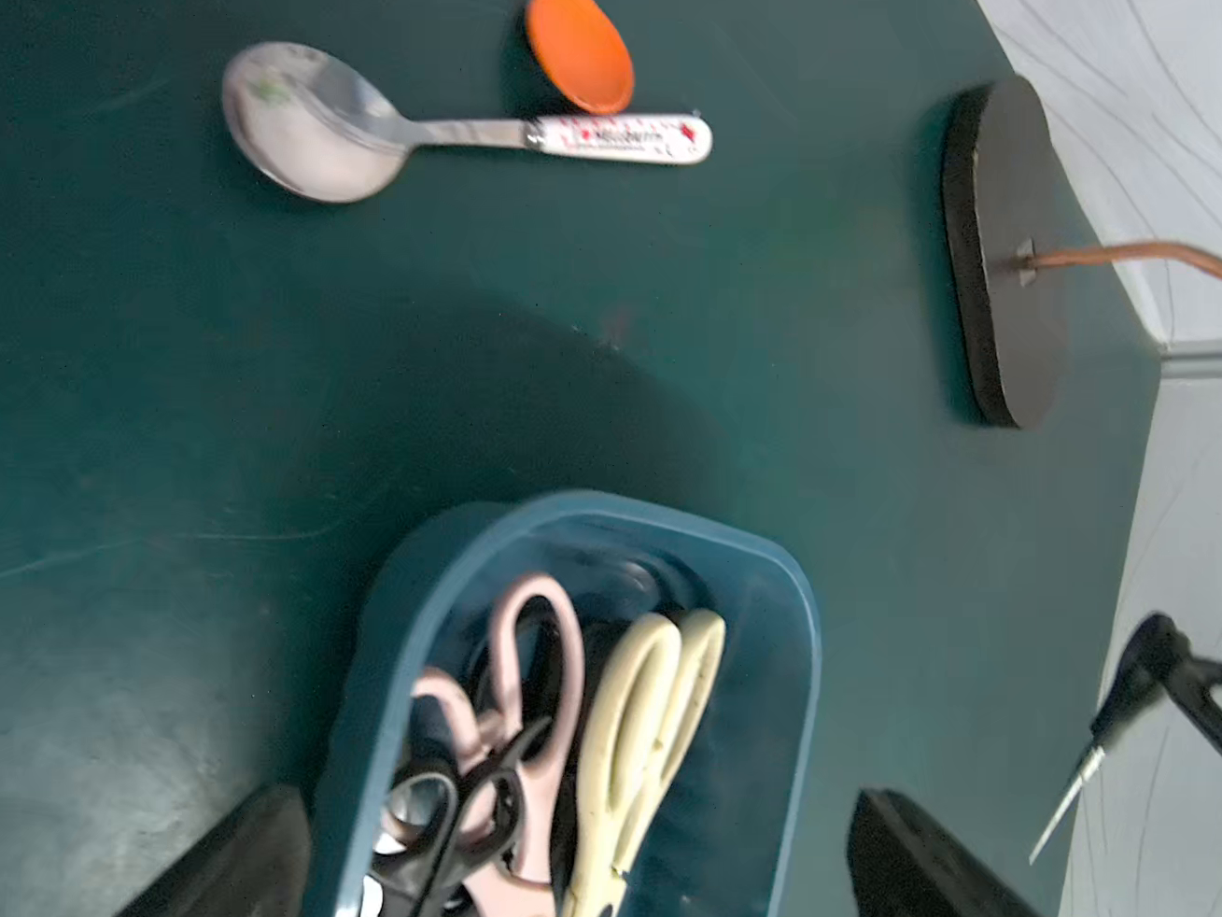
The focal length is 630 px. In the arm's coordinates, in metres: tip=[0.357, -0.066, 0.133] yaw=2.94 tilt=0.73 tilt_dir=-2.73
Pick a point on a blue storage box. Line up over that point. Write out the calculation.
Blue storage box: at (417, 609)
Where the gripper would land: (348, 624)
Offset right in the picture ≈ -0.003 m
Offset up in the picture ≈ 0.020 m
Picture right, in the arm's axes = (cos(yaw), sin(yaw)) = (cos(2.94), sin(2.94)) = (-0.980, 0.200)
Picture up, in the arm's axes = (-sin(yaw), cos(yaw)) = (-0.200, -0.980)
Move = offset right × picture right + offset up × picture up = -0.003 × (-0.980, 0.200) + 0.020 × (-0.200, -0.980) = (-0.001, -0.020) m
New position = tip + move = (0.357, -0.066) + (-0.001, -0.020) = (0.356, -0.086) m
Distance to move = √((-0.001)² + (-0.020)²) = 0.02002 m
Lined up already (within 0.02 m)? 0.02002 ≥ 0.02, so no
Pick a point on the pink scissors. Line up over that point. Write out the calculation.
Pink scissors: at (511, 889)
Where the gripper would land: (348, 624)
Offset right in the picture ≈ 0.042 m
Offset up in the picture ≈ -0.084 m
Picture right, in the arm's axes = (cos(yaw), sin(yaw)) = (cos(2.94), sin(2.94)) = (-0.980, 0.200)
Picture up, in the arm's axes = (-sin(yaw), cos(yaw)) = (-0.200, -0.980)
Move = offset right × picture right + offset up × picture up = 0.042 × (-0.980, 0.200) + (-0.084) × (-0.200, -0.980) = (-0.024, 0.091) m
New position = tip + move = (0.357, -0.066) + (-0.024, 0.091) = (0.333, 0.025) m
Distance to move = √((-0.024)² + 0.091²) = 0.094 m
Lined up already (within 0.02 m)? 0.094 ≥ 0.02, so no
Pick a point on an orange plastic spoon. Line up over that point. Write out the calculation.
Orange plastic spoon: at (573, 36)
Where the gripper would land: (348, 624)
Offset right in the picture ≈ 0.076 m
Offset up in the picture ≈ 0.179 m
Picture right, in the arm's axes = (cos(yaw), sin(yaw)) = (cos(2.94), sin(2.94)) = (-0.980, 0.200)
Picture up, in the arm's axes = (-sin(yaw), cos(yaw)) = (-0.200, -0.980)
Move = offset right × picture right + offset up × picture up = 0.076 × (-0.980, 0.200) + 0.179 × (-0.200, -0.980) = (-0.110, -0.160) m
New position = tip + move = (0.357, -0.066) + (-0.110, -0.160) = (0.247, -0.226) m
Distance to move = √((-0.110)² + (-0.160)²) = 0.194 m
Lined up already (within 0.02 m)? 0.194 ≥ 0.02, so no
